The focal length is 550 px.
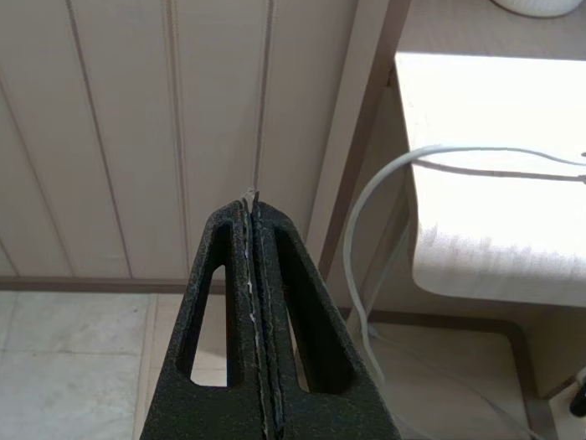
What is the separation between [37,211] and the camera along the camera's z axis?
2.831 feet

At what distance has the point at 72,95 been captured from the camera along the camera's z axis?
27.43 inches

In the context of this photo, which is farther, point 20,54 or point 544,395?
point 544,395

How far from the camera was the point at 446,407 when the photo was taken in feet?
3.322

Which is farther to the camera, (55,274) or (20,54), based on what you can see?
(55,274)

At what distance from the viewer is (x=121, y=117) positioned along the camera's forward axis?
735mm

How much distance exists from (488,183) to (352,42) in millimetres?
284

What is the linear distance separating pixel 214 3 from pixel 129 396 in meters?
0.677

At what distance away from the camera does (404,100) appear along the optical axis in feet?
1.510

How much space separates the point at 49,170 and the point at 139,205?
155mm

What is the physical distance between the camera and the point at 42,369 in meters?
0.937

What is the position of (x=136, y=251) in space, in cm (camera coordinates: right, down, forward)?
(-29.0, 5.7, 97.4)

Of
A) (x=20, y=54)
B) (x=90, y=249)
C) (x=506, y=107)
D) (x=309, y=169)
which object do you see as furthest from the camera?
(x=90, y=249)

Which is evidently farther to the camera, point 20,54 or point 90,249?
point 90,249

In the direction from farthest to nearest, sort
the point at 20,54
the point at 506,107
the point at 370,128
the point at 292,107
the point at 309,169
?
the point at 309,169, the point at 292,107, the point at 20,54, the point at 370,128, the point at 506,107

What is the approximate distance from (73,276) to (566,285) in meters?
0.873

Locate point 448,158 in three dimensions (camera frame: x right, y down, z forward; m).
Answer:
(0.111, -0.044, 0.426)

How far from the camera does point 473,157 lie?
0.429 meters

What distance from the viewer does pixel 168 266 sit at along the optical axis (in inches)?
39.99

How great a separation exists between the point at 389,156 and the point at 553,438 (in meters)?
0.744

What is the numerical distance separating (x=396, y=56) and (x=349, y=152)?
11.5 centimetres

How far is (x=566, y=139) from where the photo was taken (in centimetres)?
44.8

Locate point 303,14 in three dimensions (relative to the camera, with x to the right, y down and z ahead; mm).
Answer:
(9, -237, 646)
